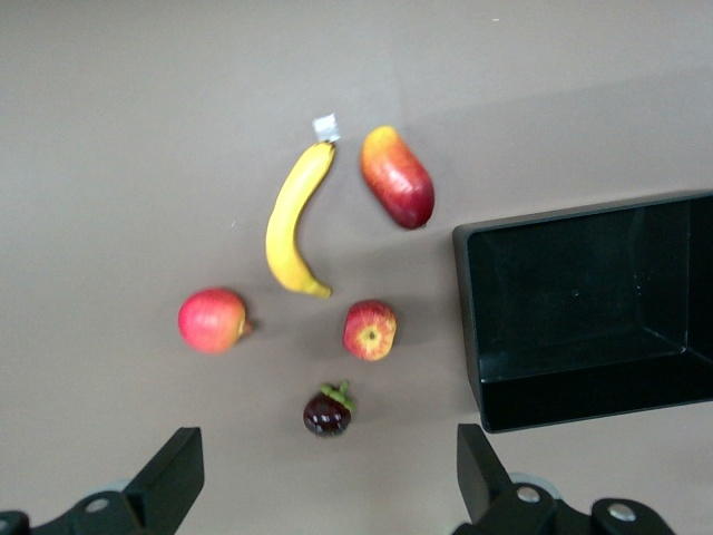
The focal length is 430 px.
I'd like to know the width of the apple.
a: 113 mm b: 59 mm c: 31 mm

b

What is the depth value of the box?
a: 528 mm b: 257 mm

a

I want to know how far the banana is from the camera.
a: 735 mm b: 502 mm

b

